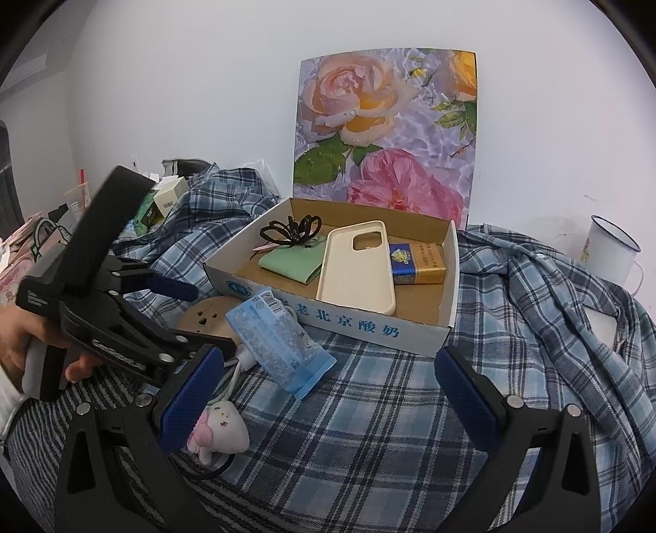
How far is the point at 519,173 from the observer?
11.62 inches

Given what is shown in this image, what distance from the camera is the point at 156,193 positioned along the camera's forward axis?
16.69 inches

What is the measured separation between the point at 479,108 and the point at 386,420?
0.422 m

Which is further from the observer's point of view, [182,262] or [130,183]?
[182,262]

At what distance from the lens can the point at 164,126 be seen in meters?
0.576

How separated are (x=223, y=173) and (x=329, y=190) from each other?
8.52 inches

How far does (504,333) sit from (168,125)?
3.003 feet

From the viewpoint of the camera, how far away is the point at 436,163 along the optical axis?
303mm

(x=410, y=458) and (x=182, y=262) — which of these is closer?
(x=410, y=458)

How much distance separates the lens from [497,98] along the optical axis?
24.6 centimetres

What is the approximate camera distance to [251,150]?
0.500m

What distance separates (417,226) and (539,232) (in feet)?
0.842

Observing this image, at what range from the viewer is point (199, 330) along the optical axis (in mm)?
204

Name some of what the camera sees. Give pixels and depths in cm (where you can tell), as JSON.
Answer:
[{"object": "cream phone case", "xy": [356, 267], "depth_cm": 26.3}, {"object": "black cord", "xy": [291, 229]}, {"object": "cigarette pack", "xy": [417, 262], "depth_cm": 25.6}, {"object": "box", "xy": [446, 328], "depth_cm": 16.1}, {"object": "pink-and-white plush toy", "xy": [221, 430], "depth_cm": 11.8}, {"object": "tissue pack", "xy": [279, 340], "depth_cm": 16.1}]

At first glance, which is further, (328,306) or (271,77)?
(271,77)

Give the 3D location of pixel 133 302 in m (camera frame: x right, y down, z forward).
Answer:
(-0.248, 0.036, 0.253)

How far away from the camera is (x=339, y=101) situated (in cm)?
33.6

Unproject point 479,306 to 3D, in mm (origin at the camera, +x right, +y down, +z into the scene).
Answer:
(155, 32, 222)
